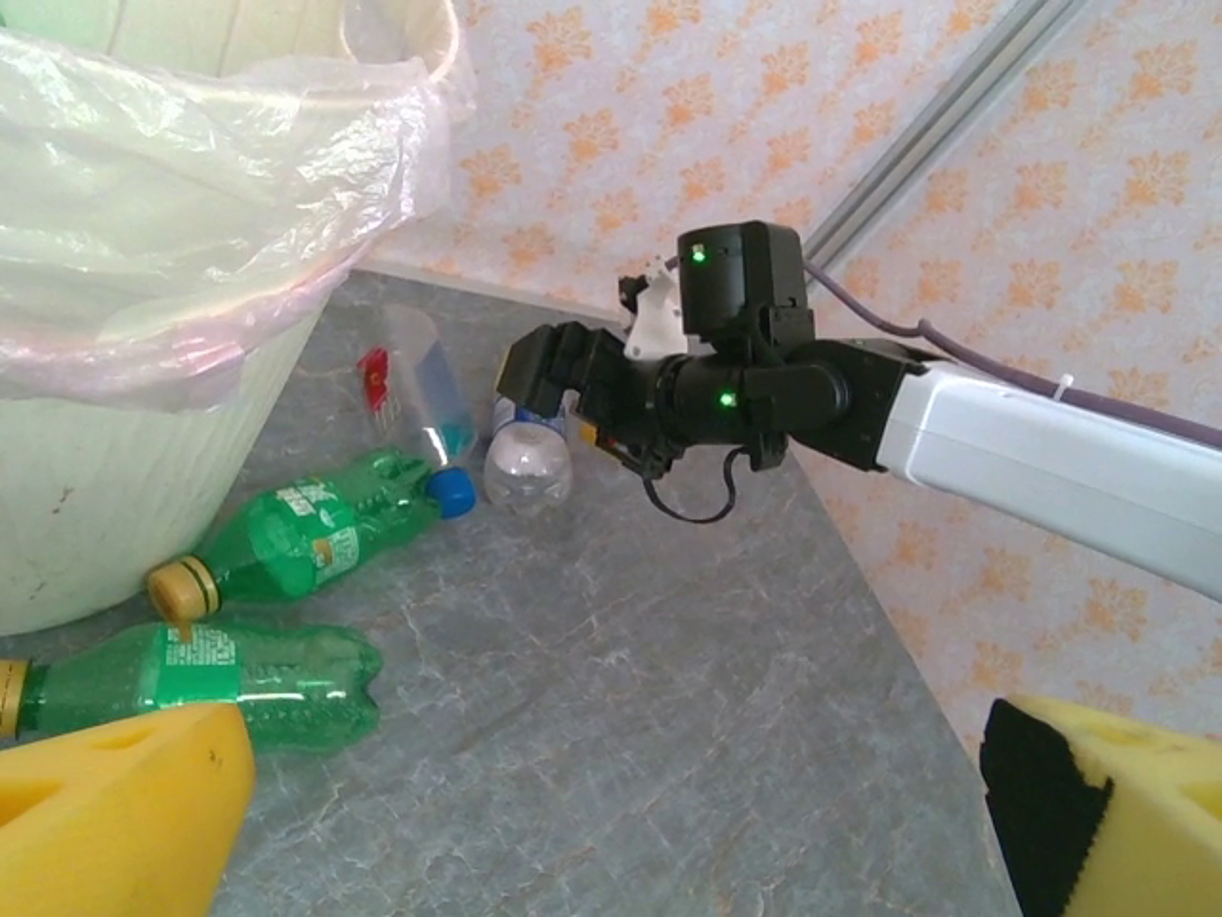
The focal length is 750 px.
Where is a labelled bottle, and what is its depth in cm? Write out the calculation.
Pixel: (312, 530)
Edge pixels: (159, 610), (429, 467)
Span in pixels = sqrt((429 - 159)^2 + (610 - 467)^2) = 306 px
Actual span: about 16.3 cm
Distance from the camera = focal length * actual span / span in pixels = 750 * 16.3 / 306 = 40.0 cm
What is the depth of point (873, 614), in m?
0.735
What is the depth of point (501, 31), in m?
0.564
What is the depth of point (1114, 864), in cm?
7.0
